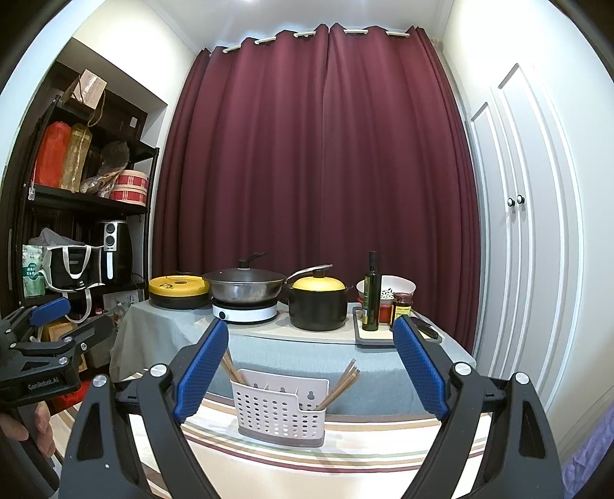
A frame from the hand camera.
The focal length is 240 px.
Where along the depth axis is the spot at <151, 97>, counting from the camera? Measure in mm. 947 millimeters
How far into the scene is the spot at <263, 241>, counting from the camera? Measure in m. 1.208 meters
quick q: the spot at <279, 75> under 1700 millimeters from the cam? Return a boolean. True
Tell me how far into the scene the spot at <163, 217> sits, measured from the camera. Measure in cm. 116.2 centimeters
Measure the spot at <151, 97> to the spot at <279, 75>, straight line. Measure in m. 0.823 meters
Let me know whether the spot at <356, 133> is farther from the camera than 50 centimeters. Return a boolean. True
